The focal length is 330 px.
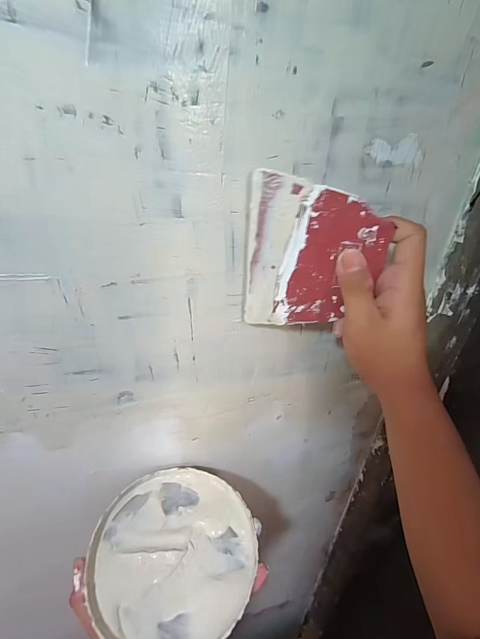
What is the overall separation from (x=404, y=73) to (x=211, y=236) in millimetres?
183

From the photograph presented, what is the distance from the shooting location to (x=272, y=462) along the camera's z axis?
43.0 cm

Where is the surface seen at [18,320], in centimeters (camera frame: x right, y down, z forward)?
(-16.1, 0.1, 24.3)

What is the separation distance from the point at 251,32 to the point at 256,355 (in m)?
0.247

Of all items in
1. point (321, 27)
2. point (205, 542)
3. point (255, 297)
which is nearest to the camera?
point (321, 27)

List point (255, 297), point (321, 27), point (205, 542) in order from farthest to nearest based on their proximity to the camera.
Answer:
point (205, 542) → point (255, 297) → point (321, 27)

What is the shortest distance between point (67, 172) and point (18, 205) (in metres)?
0.037

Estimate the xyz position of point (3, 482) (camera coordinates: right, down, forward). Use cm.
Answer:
(-22.3, 15.4, 31.3)

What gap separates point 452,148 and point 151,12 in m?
0.253

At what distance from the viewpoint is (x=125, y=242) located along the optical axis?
23.8cm

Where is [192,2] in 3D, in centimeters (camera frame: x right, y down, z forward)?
(-2.6, -17.7, 18.5)

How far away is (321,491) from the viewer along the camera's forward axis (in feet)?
1.711

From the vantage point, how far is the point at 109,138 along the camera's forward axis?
0.205 metres

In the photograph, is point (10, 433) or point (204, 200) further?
point (10, 433)

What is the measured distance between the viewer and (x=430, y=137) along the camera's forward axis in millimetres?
268

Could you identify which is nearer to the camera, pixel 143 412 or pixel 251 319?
pixel 251 319

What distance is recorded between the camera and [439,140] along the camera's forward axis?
271mm

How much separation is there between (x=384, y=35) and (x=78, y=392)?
356mm

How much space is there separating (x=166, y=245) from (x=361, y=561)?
2.051ft

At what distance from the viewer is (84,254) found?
233 mm

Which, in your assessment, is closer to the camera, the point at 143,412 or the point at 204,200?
the point at 204,200

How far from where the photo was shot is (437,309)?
352mm

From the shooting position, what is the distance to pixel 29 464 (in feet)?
1.022
